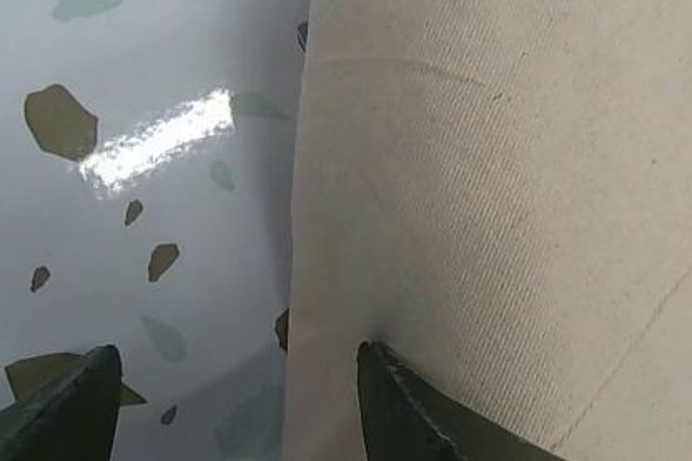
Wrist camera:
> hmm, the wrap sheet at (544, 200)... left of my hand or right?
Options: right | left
right
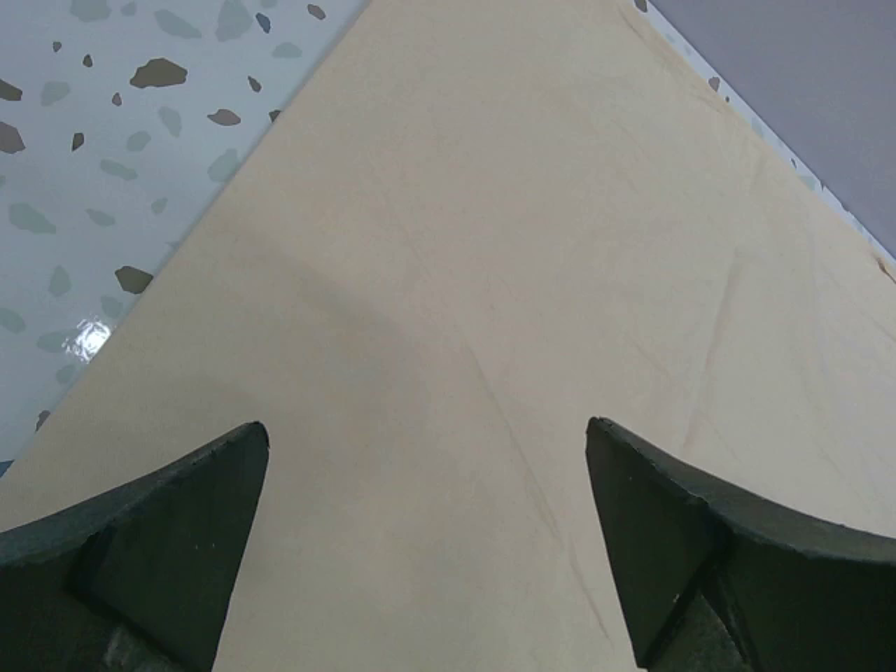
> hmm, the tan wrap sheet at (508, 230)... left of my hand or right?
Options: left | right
right
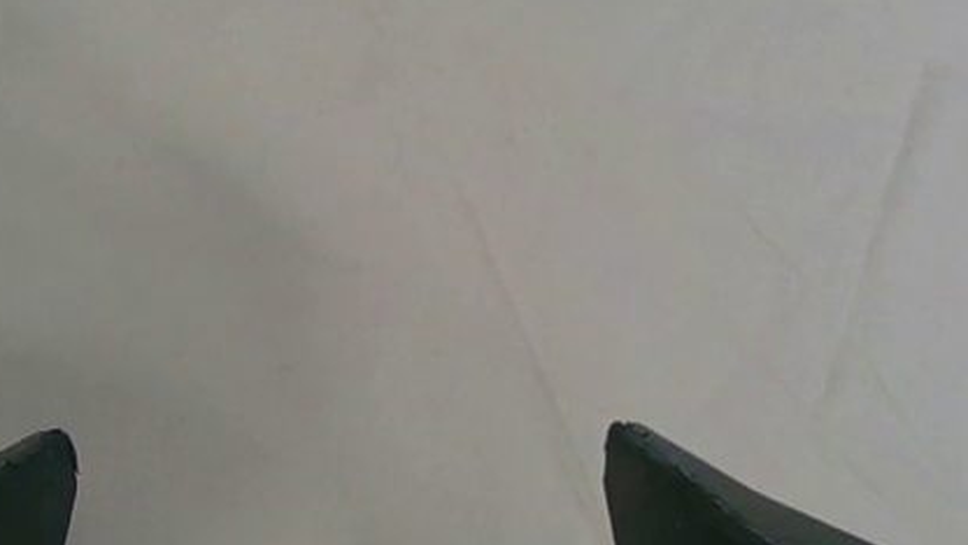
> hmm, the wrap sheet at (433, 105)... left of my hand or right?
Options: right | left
right
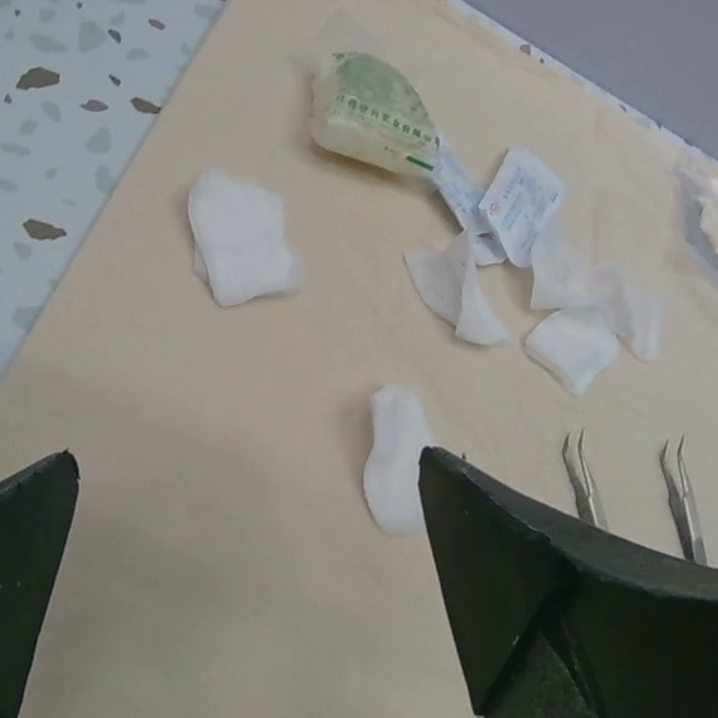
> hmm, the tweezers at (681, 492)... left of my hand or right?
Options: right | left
right
